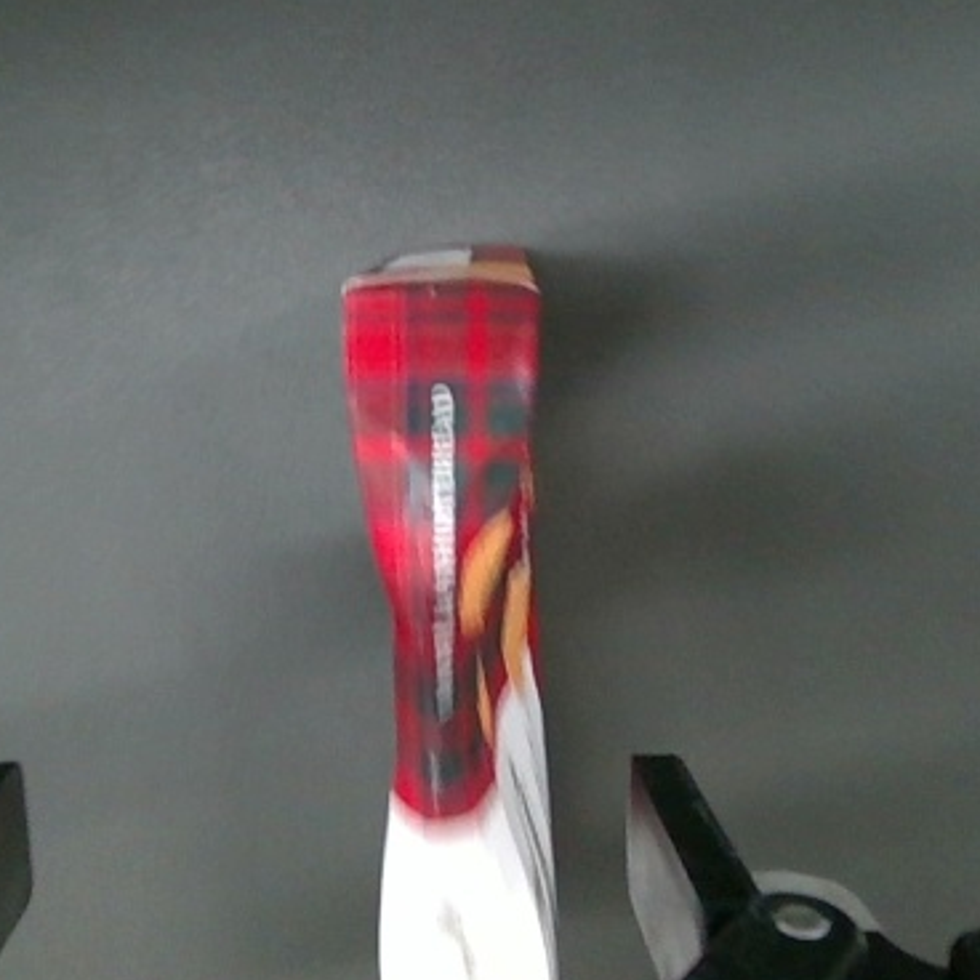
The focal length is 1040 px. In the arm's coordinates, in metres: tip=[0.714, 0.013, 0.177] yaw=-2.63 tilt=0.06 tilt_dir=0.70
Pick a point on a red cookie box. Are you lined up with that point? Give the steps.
Red cookie box: at (459, 579)
Spot straight below the gripper: (385, 506)
Offset right in the picture ~ 0.022 m
Offset up in the picture ~ 0.011 m (measured parallel to the ground, though from here the point appears below the landing spot)
Picture right, in the arm's axes = (cos(yaw), sin(yaw)) = (cos(-2.63), sin(-2.63)) = (-0.872, -0.490)
Picture up, in the arm's axes = (-sin(yaw), cos(yaw)) = (0.490, -0.872)
Move = offset right * picture right + offset up * picture up = 0.022 * (-0.872, -0.490) + 0.011 * (0.490, -0.872) = (-0.014, -0.020) m
Goal = tip + move = (0.714, 0.013) + (-0.014, -0.020) = (0.700, -0.007) m
Length of the move = sqrt((-0.014)**2 + (-0.020)**2) = 0.024 m
Lined up (within 0.02 m)? 0.024 >= 0.02, so no
